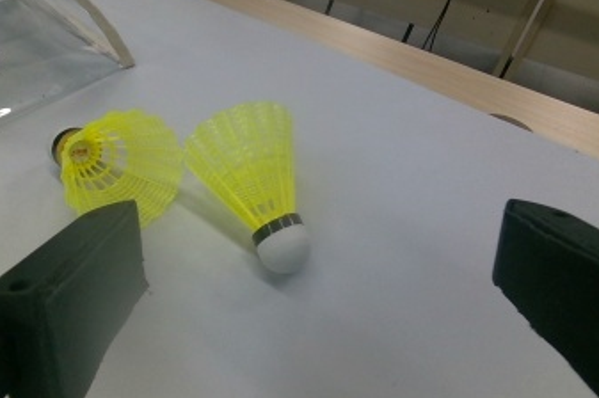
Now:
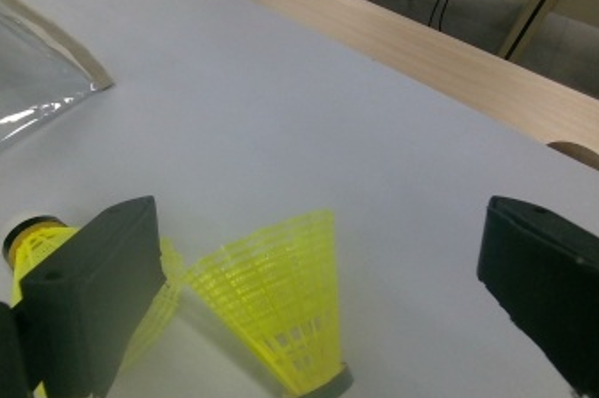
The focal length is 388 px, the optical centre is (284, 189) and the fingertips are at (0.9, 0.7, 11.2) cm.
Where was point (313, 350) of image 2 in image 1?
[272, 197]
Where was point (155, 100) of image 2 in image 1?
[167, 75]
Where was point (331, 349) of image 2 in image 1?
[285, 197]
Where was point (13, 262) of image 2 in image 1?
[59, 159]
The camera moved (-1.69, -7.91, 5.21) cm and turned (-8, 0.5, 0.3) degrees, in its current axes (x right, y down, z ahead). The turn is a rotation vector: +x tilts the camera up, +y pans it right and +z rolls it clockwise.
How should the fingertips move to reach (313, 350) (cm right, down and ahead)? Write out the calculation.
Match in image 1: (272, 197)
Lens distortion: small
Corrected for the turn = (272, 197) rotated by (8, -0.5, -0.3) degrees = (268, 143)
Parallax in y = 143 - 350 = -207 px
Pixels from centre = 143 - 189 = -46 px
Depth = (focal length · move down - pixels from centre · move ahead) / parallax = (388 · (-7.91) - (-46) · 5.21) / (-207) = (-3069.08 - (-239.66)) / (-207) = -2829.42 / (-207) = 13.7 cm
Right of the camera = (x - centre x) · depth / focal length = (313 - 284) · 13.7 / 388 = 1.0 cm
Down from the camera = (y - centre y) · depth / focal length = (350 - 189) · 13.7 / 388 = 5.7 cm
Offset = (right, down, depth) - fingertips = (1.0, 5.7, 13.7) - (0.9, 0.7, 11.2) = (0.1, 5.0, 2.5) cm
Between the fingers? no
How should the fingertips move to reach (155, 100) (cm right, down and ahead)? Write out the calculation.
Match in image 1: (167, 75)
Lens distortion: small
Corrected for the turn = (167, 75) rotated by (8, -0.5, -0.3) degrees = (156, 13)
Parallax in y = 13 - 100 = -87 px
Pixels from centre = 13 - 189 = -176 px
Depth = (focal length · move down - pixels from centre · move ahead) / parallax = (388 · (-7.91) - (-176) · 5.21) / (-87) = (-3069.08 - (-916.96)) / (-87) = -2152.12 / (-87) = 24.7 cm
Right of the camera = (x - centre x) · depth / focal length = (155 - 284) · 24.7 / 388 = -8.2 cm
Down from the camera = (y - centre y) · depth / focal length = (100 - 189) · 24.7 / 388 = -5.7 cm
Offset = (right, down, depth) - fingertips = (-8.2, -5.7, 24.7) - (0.9, 0.7, 11.2) = (-9.1, -6.4, 13.5) cm
Between the fingers? no
